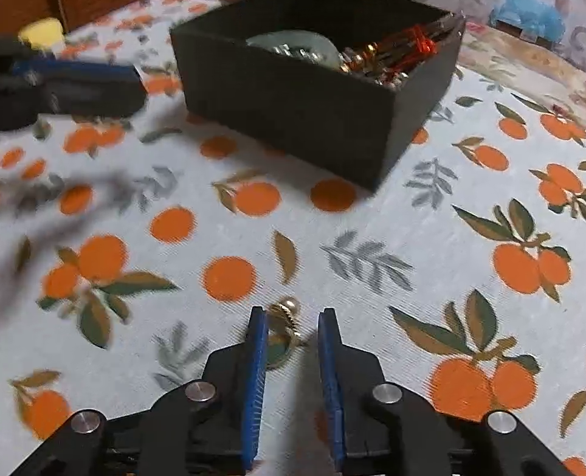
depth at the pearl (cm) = 13
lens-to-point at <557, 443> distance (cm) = 10
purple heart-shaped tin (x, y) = Not in view.
